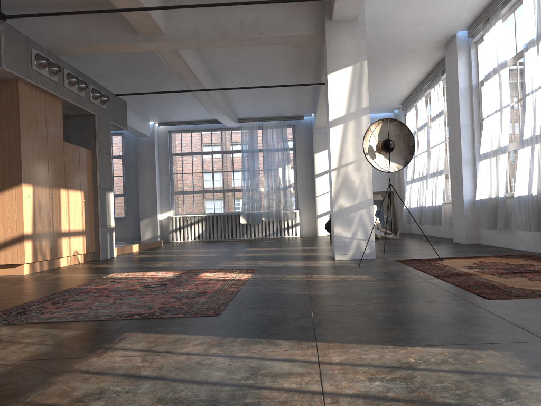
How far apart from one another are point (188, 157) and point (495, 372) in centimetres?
1478

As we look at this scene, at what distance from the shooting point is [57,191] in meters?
7.42

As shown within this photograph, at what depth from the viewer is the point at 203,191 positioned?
15746 millimetres

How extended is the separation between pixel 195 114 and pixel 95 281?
33.3ft

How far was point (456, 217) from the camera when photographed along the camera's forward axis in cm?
928

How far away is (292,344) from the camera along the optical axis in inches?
92.8

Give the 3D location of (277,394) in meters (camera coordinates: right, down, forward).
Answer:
(-0.05, 0.66, 1.70)

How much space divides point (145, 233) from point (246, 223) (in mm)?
3481

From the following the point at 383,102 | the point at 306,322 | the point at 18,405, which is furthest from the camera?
the point at 383,102

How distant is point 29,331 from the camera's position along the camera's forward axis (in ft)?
9.56

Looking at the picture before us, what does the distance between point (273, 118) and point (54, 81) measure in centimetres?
883

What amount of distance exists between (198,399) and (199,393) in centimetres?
6

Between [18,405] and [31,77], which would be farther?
[31,77]

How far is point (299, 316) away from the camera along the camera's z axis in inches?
119

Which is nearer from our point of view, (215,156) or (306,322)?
(306,322)

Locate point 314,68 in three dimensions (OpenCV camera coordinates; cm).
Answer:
(53, -325, 1052)

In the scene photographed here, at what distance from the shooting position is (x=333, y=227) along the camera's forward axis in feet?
22.6

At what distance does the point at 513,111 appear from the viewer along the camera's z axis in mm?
7390

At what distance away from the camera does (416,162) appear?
13.1m

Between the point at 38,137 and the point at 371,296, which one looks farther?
the point at 38,137

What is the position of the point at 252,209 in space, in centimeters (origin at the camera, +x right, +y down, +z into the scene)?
(-124, -14, 1521)

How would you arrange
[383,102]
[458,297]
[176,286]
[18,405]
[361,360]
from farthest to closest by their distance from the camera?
[383,102] → [176,286] → [458,297] → [361,360] → [18,405]

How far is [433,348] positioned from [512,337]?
17.9 inches
